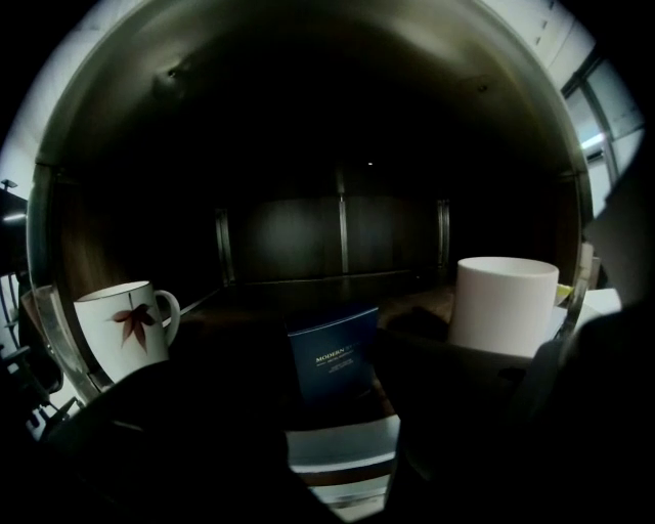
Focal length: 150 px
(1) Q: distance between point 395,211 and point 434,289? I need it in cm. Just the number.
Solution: 26.7
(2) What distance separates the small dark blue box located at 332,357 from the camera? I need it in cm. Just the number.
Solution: 8.6
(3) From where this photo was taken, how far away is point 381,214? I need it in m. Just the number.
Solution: 0.438
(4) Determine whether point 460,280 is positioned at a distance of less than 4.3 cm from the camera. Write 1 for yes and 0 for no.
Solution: 0
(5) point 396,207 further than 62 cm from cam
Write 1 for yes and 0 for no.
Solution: 0
